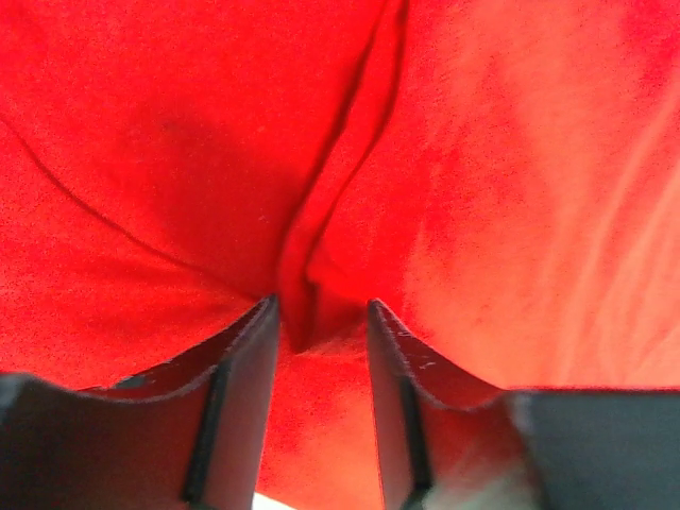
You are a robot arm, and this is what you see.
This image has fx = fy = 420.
How far is the spot at (x=599, y=104) from the spot at (x=486, y=97), in cm? Format: JSON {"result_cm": 6.3}
How much distance separates the camera from the spot at (x=120, y=334), in cm? Format: JSON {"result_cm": 14.7}
i need the depth for the spot at (x=486, y=97)
(Unit: cm) Format: JSON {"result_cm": 15.1}
Work out whether the spot at (x=599, y=104) or the spot at (x=402, y=363) is the more distant one. Format: JSON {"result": "spot at (x=599, y=104)"}
